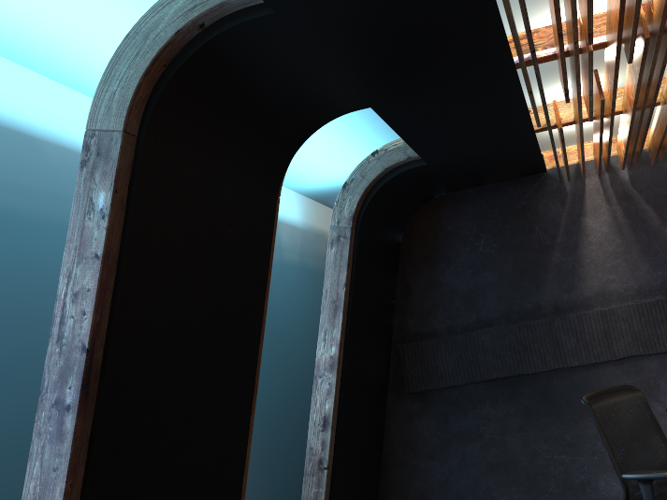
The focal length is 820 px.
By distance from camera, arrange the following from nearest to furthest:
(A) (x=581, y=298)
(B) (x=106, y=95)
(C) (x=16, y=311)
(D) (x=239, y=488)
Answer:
(B) (x=106, y=95) → (C) (x=16, y=311) → (D) (x=239, y=488) → (A) (x=581, y=298)

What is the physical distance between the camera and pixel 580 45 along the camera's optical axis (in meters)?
4.42

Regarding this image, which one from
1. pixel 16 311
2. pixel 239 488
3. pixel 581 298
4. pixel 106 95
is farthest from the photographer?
pixel 581 298

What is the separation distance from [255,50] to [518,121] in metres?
2.55

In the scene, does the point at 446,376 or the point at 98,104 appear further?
the point at 446,376

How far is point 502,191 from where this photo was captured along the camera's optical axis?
7771mm

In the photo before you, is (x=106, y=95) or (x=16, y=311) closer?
(x=106, y=95)

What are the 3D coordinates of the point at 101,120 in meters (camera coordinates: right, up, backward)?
(-0.94, 0.53, -3.36)

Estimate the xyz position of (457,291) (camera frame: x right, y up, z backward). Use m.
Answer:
(1.18, -0.38, -7.82)

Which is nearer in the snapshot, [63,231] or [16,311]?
[16,311]

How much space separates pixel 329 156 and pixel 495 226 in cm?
171

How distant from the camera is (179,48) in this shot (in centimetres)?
339

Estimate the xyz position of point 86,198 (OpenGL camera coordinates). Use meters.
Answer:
(-0.98, 0.21, -3.34)

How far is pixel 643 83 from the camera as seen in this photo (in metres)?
4.86

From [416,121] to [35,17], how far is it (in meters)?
2.33

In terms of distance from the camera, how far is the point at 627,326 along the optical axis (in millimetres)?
7317

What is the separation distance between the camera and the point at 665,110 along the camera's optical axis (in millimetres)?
5674

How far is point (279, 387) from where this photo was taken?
767 centimetres

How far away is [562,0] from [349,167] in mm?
3792

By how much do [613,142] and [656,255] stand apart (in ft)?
3.62

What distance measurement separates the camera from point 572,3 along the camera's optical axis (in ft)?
11.0

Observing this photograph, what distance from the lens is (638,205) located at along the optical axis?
291 inches

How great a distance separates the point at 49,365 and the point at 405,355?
16.2ft
